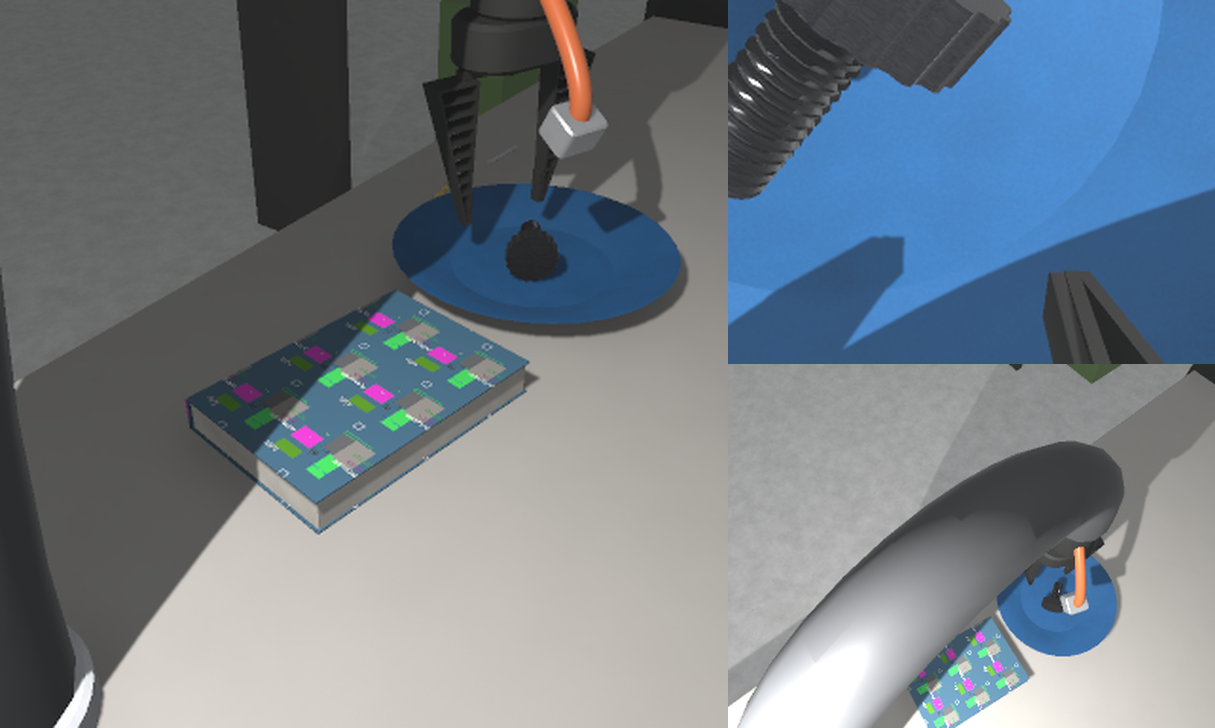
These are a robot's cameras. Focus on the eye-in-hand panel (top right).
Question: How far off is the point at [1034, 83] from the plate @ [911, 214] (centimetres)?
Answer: 3.6

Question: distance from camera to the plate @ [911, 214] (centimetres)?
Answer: 14.0

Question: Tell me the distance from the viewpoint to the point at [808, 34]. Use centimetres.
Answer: 9.3

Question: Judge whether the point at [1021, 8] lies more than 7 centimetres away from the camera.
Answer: yes

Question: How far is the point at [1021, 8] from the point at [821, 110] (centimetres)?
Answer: 3.9

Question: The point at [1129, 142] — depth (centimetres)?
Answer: 13.3

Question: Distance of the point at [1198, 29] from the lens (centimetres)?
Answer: 12.1

